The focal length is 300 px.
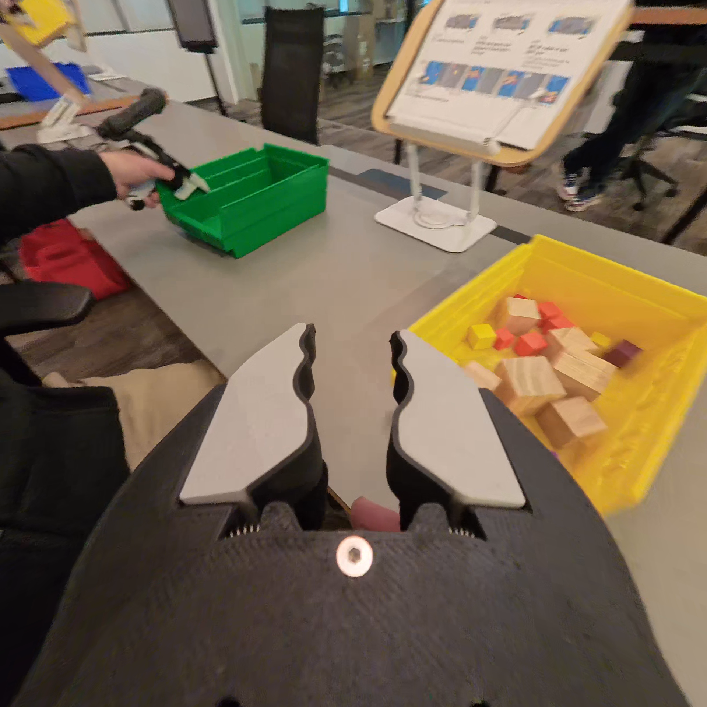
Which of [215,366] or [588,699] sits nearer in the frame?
[588,699]

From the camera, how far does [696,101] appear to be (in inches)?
70.76

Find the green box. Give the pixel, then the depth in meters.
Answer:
(260, 199), 0.541 meters

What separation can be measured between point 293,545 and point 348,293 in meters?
0.472

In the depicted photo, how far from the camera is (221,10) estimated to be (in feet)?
12.593

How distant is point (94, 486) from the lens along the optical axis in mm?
293

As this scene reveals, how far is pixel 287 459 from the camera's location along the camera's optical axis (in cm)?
6.9

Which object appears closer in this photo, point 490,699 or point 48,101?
point 490,699

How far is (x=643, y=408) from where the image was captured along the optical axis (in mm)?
285

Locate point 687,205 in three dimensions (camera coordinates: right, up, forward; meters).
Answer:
(2.390, 1.058, 2.122)

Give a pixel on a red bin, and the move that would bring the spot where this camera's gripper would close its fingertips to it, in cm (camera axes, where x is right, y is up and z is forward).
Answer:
(69, 260), offset (-132.3, 42.2, 123.5)

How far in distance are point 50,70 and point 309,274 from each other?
4.658 ft

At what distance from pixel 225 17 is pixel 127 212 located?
5293 millimetres

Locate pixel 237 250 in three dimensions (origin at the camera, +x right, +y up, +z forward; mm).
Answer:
(-221, 195, 563)

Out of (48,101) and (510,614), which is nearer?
(510,614)

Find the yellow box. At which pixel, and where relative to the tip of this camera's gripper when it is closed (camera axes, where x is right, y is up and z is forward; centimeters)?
(650, 298), offset (35.3, 5.6, 21.0)

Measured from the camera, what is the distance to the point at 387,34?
4981 millimetres

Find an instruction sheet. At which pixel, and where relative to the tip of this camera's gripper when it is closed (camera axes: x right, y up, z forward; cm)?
[498, 69], offset (22.5, 43.4, 31.9)

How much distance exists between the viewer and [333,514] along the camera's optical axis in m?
0.322

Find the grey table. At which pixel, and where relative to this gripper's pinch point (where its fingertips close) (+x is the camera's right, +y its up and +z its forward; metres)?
[306, 290], offset (-0.081, 0.098, 0.366)

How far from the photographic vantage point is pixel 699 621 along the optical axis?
9.19 inches

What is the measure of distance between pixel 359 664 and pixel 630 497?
0.838 feet
